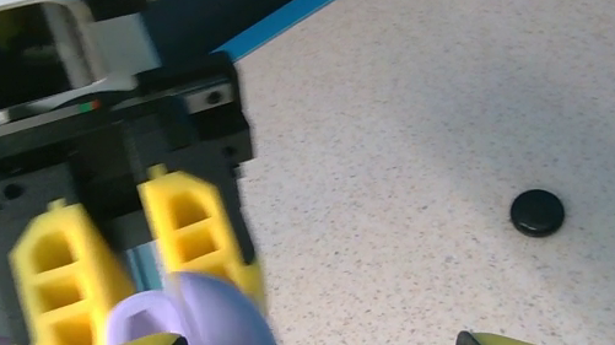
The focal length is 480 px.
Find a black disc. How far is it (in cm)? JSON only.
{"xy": [537, 211], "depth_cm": 45.2}
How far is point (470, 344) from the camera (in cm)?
8.3
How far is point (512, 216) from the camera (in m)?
0.459
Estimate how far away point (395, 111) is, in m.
0.596
